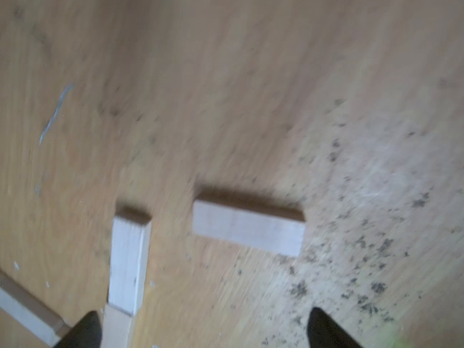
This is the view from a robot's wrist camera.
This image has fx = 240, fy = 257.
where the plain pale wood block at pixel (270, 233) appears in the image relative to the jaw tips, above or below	Above.
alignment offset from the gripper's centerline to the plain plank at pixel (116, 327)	Left: 8 centimeters; down: 13 centimeters.
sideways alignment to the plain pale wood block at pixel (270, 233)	Right: 5 centimeters.
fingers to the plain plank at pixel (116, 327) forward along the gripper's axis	9 centimeters.
